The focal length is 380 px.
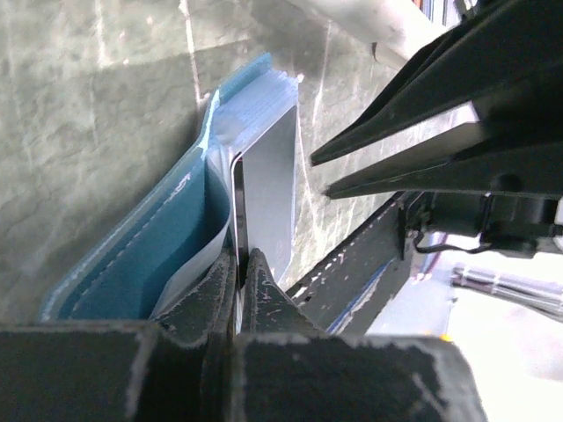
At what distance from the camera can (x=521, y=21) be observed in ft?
0.340

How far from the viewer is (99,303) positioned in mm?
124

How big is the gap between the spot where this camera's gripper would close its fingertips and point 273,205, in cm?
2.5

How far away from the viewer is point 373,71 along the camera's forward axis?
12.34 inches

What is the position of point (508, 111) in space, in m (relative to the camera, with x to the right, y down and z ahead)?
(0.071, -0.031, 0.122)

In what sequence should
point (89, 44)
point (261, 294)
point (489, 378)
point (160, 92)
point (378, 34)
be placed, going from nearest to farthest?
point (261, 294) → point (89, 44) → point (160, 92) → point (378, 34) → point (489, 378)

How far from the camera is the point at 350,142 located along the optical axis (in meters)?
0.163

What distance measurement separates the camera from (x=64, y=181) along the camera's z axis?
124 mm

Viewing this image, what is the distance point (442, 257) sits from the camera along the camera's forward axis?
669 mm

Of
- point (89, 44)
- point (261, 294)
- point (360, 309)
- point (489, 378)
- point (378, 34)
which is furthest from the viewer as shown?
point (489, 378)

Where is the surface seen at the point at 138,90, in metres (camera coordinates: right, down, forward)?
(-0.055, -0.046, 0.142)

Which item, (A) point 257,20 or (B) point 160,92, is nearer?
(B) point 160,92

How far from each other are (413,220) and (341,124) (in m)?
0.211

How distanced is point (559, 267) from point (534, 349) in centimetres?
28.4

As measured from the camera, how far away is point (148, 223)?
0.415 feet

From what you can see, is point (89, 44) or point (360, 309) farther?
point (360, 309)

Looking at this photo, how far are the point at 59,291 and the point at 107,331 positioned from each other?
10.7 cm

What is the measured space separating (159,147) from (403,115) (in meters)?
0.097

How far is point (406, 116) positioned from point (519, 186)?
0.044 m

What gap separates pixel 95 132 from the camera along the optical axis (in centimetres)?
13.1

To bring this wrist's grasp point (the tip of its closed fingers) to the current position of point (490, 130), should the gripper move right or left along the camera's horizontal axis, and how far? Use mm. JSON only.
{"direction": "right", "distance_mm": 85}

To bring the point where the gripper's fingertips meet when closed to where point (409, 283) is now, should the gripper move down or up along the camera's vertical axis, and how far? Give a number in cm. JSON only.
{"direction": "down", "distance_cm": 7.8}

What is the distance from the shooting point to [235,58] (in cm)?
18.2

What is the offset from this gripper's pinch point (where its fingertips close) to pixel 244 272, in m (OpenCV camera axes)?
(0.001, 0.002, -0.021)

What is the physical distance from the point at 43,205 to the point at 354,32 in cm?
15.7

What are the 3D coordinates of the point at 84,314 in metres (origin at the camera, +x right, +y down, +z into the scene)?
(-0.065, 0.034, 0.121)

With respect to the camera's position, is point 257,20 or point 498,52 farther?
point 257,20
